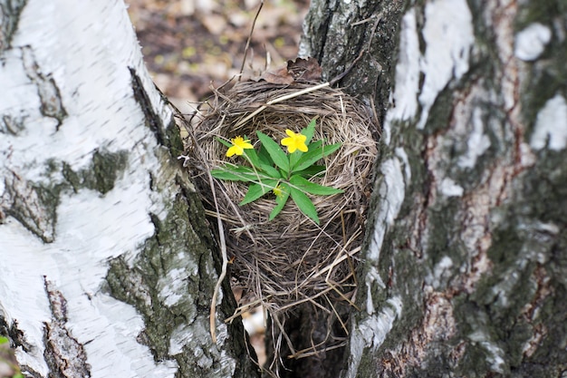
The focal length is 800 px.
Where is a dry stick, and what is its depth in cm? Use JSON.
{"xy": [280, 101], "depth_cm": 61.4}
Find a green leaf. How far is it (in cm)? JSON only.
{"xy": [312, 187], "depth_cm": 56.8}
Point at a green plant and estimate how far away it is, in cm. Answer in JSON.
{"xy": [280, 169], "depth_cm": 60.0}
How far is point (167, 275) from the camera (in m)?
0.498
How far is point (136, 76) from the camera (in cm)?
46.0
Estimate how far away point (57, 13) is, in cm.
42.3
